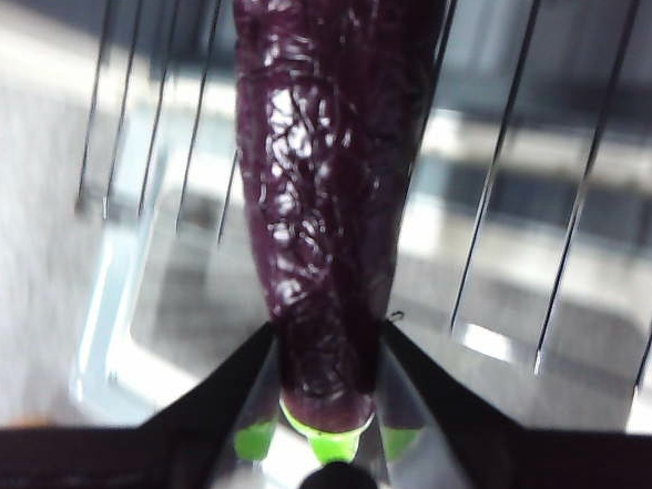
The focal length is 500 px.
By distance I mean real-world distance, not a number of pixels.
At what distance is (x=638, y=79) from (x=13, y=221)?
43.1 cm

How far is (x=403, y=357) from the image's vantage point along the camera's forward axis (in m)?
0.107

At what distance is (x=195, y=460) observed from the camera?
0.212 feet

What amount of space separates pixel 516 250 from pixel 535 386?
2.20 inches

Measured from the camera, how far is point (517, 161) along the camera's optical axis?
0.682 ft

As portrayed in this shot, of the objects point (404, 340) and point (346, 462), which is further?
point (404, 340)

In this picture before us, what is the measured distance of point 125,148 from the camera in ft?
1.091

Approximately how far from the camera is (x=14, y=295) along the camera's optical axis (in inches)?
15.91

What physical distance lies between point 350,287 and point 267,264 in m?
0.018

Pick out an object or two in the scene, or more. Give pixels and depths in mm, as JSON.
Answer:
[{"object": "eggplant", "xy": [321, 193], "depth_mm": 96}]

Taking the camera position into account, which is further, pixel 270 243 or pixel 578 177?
pixel 578 177

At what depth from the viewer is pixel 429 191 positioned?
0.228 meters

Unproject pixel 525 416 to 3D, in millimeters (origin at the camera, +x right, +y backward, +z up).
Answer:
(82, -207, -71)

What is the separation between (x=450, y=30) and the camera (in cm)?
22.2

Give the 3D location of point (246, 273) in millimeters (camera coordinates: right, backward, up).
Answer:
(-45, -282, -16)

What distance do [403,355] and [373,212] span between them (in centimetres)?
3.3

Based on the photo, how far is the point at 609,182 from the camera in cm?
19.1

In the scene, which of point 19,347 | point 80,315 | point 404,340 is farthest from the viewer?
point 19,347
